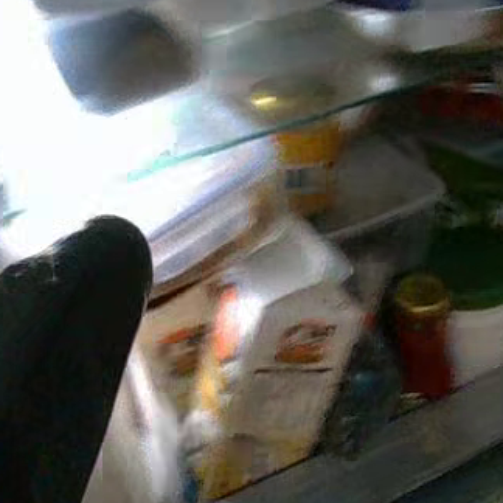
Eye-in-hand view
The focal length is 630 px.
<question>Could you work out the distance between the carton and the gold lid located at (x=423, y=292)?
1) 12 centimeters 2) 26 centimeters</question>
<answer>1</answer>
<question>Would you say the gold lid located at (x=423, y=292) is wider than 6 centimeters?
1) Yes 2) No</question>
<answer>2</answer>
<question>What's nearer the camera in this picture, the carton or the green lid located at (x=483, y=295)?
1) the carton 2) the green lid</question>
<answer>1</answer>
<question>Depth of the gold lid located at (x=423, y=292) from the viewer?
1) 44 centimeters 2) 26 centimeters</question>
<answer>1</answer>
